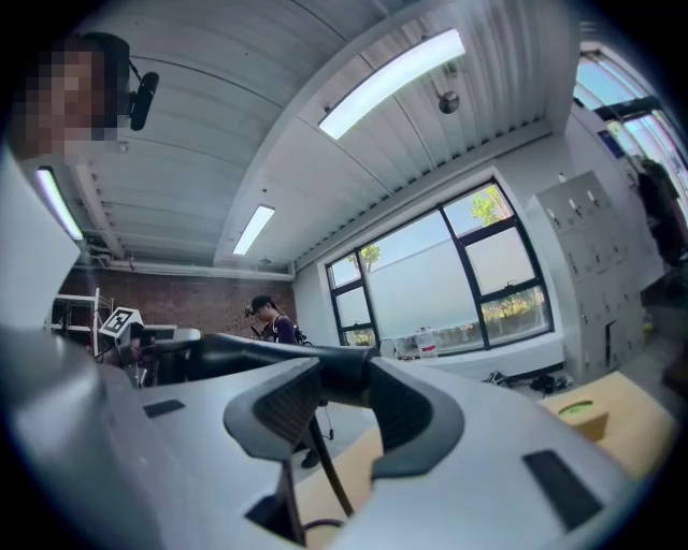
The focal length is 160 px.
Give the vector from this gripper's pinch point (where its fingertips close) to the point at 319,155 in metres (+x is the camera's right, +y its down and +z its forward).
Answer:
(-0.275, -1.358, 1.340)

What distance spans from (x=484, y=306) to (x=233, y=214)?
335.3cm

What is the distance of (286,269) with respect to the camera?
13.317ft

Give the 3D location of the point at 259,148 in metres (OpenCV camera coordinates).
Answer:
(-0.724, -1.085, 1.033)

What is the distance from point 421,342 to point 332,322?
188.5 cm

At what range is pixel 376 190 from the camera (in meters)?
2.143

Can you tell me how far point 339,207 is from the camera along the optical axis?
2.375m

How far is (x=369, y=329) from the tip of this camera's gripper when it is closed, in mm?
2986

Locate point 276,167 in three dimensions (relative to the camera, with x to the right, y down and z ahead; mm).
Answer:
(-748, -1202, 1451)

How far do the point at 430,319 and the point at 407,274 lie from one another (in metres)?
0.776

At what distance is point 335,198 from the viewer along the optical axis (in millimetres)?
2157

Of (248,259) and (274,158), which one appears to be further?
(248,259)

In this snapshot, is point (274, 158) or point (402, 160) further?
point (402, 160)

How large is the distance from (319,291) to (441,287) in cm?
236.0

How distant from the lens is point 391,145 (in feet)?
4.741

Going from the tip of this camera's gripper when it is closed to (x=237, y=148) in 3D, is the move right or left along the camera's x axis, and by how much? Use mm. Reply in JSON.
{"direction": "left", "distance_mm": 1038}

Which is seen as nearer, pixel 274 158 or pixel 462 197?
pixel 274 158

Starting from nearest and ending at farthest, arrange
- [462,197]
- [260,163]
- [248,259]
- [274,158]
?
1. [260,163]
2. [274,158]
3. [462,197]
4. [248,259]

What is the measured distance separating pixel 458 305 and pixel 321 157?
249.2cm

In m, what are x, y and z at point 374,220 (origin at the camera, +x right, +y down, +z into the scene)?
(0.459, -0.958, 2.544)

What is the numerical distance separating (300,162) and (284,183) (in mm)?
342

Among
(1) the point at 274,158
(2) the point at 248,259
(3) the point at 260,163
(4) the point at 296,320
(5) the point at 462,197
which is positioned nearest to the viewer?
(3) the point at 260,163

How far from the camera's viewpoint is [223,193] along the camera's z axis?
1551mm

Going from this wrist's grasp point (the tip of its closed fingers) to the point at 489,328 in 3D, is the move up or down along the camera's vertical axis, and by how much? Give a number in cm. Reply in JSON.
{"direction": "down", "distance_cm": 58.0}

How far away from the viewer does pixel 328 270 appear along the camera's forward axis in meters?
3.691

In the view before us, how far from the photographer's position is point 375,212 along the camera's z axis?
2.488 m

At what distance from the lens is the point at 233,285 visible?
10.041 feet
